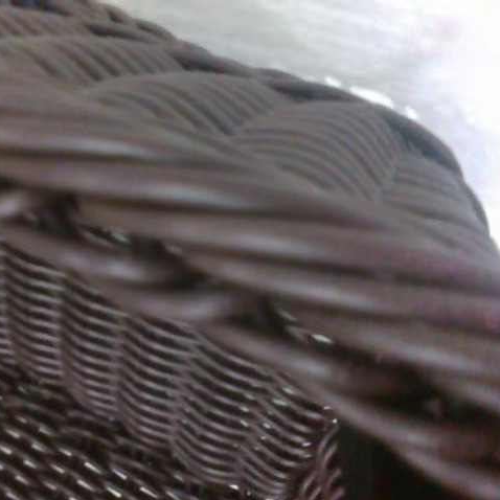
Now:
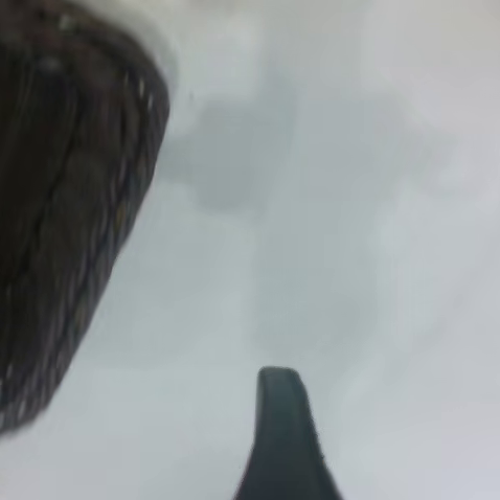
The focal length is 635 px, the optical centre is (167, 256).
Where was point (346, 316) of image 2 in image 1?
out of view
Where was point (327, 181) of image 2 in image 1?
out of view
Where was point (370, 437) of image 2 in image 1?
out of view
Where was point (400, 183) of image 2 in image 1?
out of view
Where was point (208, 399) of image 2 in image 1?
out of view
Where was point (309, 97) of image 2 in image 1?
out of view
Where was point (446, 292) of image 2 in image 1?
out of view
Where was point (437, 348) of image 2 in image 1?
out of view
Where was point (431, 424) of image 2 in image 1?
out of view
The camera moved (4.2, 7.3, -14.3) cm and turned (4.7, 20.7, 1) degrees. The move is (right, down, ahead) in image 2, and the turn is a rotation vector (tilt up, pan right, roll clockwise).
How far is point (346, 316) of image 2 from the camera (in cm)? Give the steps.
In image 1: out of view, so can't triangulate
Estimated depth ≈ 37.4 cm
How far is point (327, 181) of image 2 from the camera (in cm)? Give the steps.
In image 1: out of view, so can't triangulate
Estimated depth ≈ 34.8 cm
